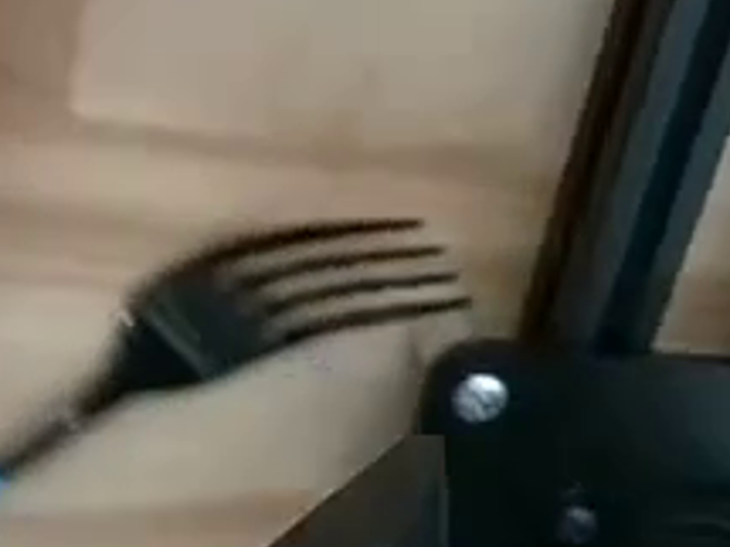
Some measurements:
Input: Is the spot at pixel (331, 263) less than 11 inches from the camera?
Output: yes
Input: From where this photo was taken, how far away is the fork near (276, 310)?
Output: 8.3 inches
Input: What is the distance between the camera and the spot at pixel (286, 259)?
Output: 8.2 inches
Input: Please determine how far apart the spot at pixel (283, 225) and the fork near (276, 310) are.
Output: 0.7 inches
